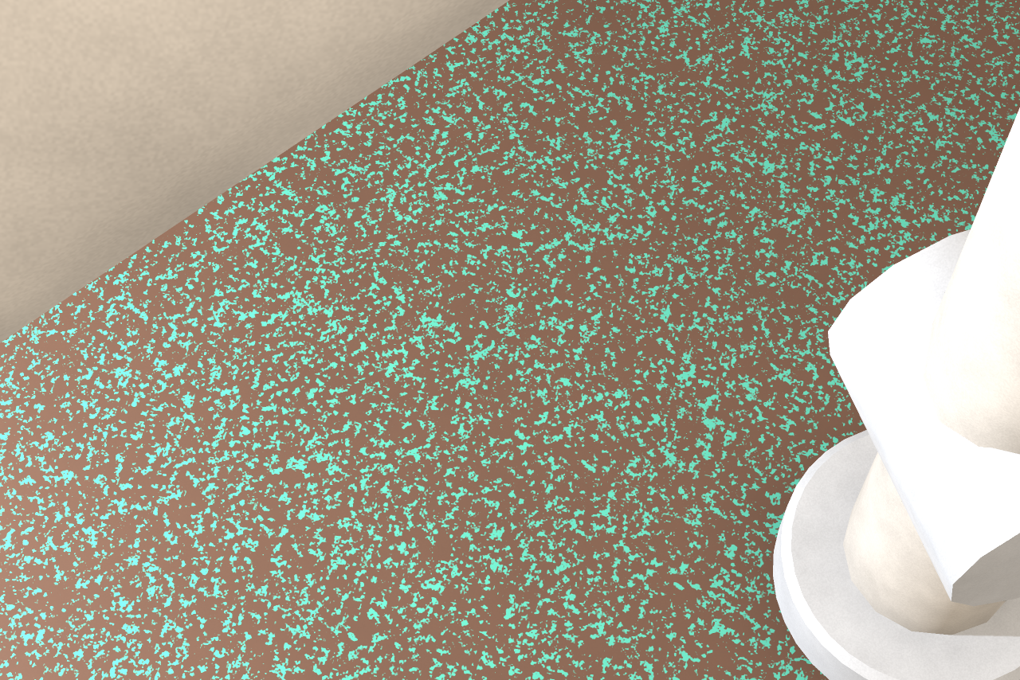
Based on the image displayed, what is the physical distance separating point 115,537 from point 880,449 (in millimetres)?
365

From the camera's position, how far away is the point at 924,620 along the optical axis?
0.74 m

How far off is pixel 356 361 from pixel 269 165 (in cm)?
12.7

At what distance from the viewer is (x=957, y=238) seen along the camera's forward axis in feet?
2.06

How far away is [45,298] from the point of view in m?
0.25

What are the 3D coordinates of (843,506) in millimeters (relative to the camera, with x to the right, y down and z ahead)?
(150, 75, 782)

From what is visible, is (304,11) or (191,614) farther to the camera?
(191,614)

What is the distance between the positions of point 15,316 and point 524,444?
589 millimetres

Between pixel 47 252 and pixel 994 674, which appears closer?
pixel 47 252

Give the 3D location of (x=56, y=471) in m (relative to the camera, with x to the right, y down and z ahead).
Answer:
(-0.217, 0.063, 0.828)

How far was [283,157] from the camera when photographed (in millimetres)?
915

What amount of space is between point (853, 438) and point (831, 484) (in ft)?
0.09

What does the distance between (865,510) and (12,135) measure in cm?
55.4

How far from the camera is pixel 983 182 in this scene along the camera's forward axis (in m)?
0.91

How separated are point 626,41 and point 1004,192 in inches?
18.32

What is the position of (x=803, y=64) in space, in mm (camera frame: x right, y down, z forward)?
(160, -150, 944)

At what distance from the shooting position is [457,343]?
862 millimetres

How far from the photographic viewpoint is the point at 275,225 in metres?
0.90

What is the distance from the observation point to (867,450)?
2.610 feet

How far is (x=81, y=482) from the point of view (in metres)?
0.83

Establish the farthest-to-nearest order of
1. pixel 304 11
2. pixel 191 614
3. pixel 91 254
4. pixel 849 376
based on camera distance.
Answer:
pixel 191 614 > pixel 849 376 > pixel 91 254 > pixel 304 11

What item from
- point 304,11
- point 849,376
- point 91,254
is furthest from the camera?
point 849,376
